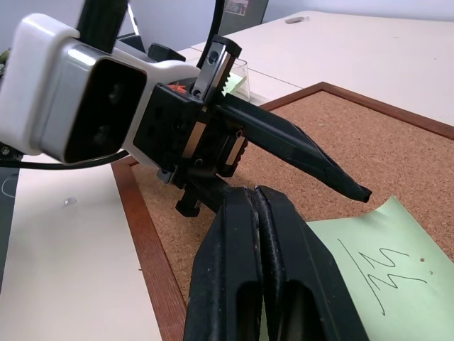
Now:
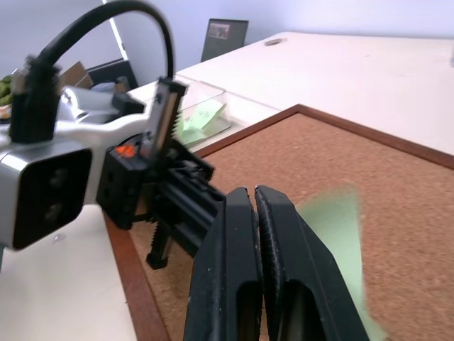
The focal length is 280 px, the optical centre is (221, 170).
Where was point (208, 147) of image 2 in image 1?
hidden
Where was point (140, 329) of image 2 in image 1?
[155, 297]
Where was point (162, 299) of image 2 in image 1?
[178, 268]
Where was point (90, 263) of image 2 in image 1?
[102, 228]
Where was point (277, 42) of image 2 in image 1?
[299, 20]
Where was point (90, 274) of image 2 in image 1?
[102, 239]
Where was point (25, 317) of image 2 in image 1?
[36, 277]
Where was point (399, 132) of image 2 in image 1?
[432, 115]
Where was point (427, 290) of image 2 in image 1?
out of view
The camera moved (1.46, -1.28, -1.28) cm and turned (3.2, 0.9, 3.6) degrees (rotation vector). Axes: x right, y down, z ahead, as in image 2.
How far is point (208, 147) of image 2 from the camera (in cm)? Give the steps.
In image 1: hidden, so can't triangulate
Depth ≈ 35.0 cm
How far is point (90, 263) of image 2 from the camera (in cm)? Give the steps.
In image 1: (102, 228)
Lens distortion: small
Corrected for the turn = (102, 228) rotated by (-3.2, -0.9, -3.6) degrees = (100, 253)
Shift in x = 100 - 90 = 10 px
Pixels from centre = 100 - 221 = -121 px
Depth = (focal length × move right - pixels from centre × move ahead) / shift = (280 × 1.46 - (-121) × (-1.28)) / 10 = (408.8 - 154.88) / 10 = 253.92 / 10 = 25.4 cm
